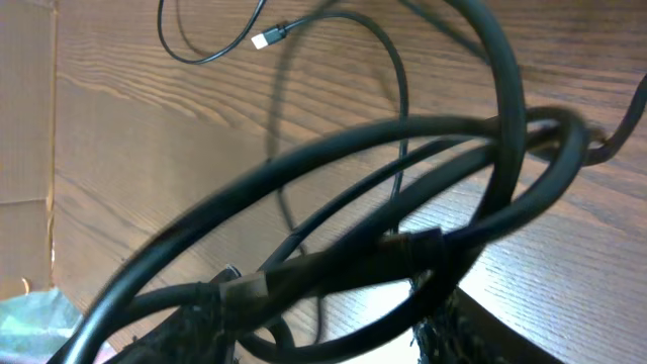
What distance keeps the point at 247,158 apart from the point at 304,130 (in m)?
0.084

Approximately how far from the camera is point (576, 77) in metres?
0.201

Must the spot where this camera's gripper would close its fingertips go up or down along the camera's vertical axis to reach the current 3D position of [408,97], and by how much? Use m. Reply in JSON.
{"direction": "up", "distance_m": 0.100}

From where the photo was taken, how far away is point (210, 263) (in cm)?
41.3

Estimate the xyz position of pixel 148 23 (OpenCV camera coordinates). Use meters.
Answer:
(-0.239, -0.217, 0.451)

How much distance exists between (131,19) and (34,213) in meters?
0.489

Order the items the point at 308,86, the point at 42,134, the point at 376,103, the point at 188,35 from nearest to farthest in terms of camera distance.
the point at 376,103 < the point at 308,86 < the point at 188,35 < the point at 42,134

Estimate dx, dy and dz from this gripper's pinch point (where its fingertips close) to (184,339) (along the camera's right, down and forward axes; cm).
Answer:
(-2.8, -0.1, -2.6)

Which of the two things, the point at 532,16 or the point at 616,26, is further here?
the point at 532,16

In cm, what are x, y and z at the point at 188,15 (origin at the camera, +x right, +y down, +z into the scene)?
(-16.3, -20.3, 40.1)

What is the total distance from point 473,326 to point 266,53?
1.071 feet

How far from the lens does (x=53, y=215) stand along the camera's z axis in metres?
0.701

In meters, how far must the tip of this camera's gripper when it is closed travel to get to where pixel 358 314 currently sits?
0.226

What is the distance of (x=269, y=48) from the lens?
333mm

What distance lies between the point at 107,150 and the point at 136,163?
93 millimetres

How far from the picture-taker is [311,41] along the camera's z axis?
0.305 meters

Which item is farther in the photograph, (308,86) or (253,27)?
(253,27)

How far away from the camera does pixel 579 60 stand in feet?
0.653

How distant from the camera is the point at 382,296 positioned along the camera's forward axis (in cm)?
28.5

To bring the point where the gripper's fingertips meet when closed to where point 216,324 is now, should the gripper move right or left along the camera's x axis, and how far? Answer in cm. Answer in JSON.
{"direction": "left", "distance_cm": 2.6}

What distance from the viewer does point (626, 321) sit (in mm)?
197

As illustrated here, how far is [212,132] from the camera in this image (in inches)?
15.39

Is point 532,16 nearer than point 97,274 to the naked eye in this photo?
Yes

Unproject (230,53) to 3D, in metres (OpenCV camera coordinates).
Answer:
(-0.100, -0.142, 0.365)

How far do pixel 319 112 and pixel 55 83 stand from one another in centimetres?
63.7

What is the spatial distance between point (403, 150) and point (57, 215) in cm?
76.2

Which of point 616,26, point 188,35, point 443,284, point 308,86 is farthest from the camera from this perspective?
point 188,35
